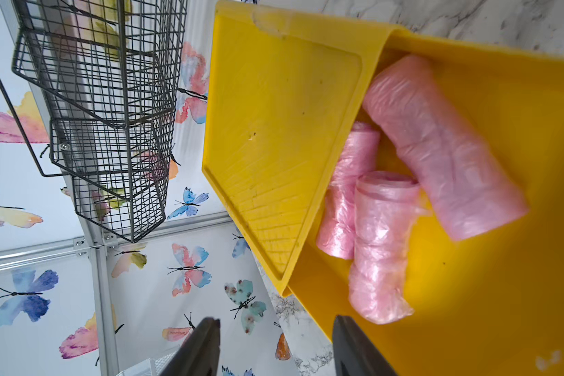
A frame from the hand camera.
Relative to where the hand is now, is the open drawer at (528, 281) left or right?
Right, no doubt.
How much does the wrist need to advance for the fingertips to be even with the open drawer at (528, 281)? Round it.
I'd say 4 cm.
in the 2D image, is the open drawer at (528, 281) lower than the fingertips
No.
